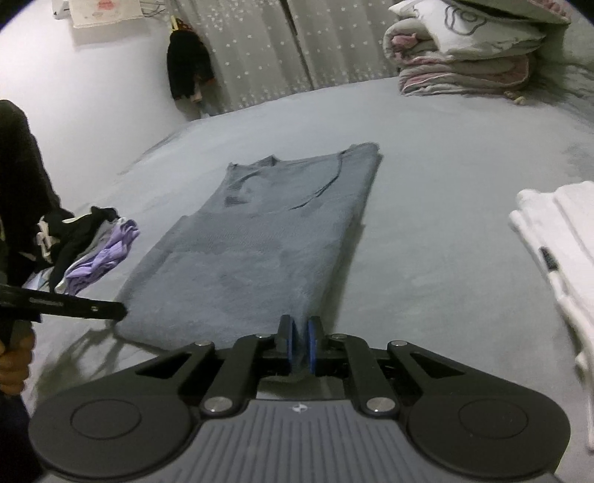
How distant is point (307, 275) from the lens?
0.625ft

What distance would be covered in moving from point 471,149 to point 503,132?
0.396 feet

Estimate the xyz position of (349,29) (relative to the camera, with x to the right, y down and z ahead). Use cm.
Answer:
(43.0, -191.6, 171.1)

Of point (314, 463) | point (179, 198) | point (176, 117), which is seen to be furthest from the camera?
point (176, 117)

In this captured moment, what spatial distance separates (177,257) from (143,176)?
0.80m

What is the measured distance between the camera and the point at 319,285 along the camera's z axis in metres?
0.19

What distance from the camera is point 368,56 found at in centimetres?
183.8

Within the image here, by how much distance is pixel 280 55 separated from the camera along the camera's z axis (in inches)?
79.73

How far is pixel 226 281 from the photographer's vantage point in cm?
22.1

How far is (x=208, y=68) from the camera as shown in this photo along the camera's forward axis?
2169 mm

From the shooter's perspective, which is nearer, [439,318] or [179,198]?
[439,318]

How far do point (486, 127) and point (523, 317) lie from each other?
16.60 inches

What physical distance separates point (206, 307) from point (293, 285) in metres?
0.07

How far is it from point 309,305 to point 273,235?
12.0cm

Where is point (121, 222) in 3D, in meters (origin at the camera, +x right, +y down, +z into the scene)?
(-0.325, -0.065, 0.432)

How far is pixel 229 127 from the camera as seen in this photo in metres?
1.03

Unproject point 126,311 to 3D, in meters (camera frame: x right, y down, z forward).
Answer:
(-0.185, 0.058, 0.252)

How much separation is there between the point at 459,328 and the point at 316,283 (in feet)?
0.33

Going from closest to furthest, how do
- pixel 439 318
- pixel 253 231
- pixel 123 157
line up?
1. pixel 439 318
2. pixel 253 231
3. pixel 123 157

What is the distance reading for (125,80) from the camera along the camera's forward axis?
1699mm

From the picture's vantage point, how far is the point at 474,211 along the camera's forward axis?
235 millimetres

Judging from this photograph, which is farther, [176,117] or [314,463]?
[176,117]

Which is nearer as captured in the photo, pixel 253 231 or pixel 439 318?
pixel 439 318
